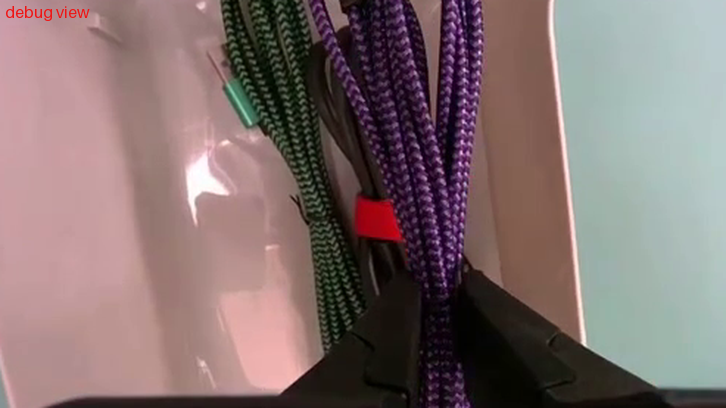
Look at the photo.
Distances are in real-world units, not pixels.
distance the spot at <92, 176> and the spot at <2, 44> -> 43 millimeters
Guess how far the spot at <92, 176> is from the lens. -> 151 millimeters
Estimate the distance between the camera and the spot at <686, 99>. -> 183 millimeters
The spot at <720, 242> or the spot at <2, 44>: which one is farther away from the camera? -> the spot at <720, 242>
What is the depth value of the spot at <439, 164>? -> 96 millimeters
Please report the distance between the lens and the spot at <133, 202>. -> 173 millimeters
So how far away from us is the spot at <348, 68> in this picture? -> 105 millimeters
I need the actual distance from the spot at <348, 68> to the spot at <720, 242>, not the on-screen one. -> 185 millimeters
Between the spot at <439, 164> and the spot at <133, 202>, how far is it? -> 122 millimeters
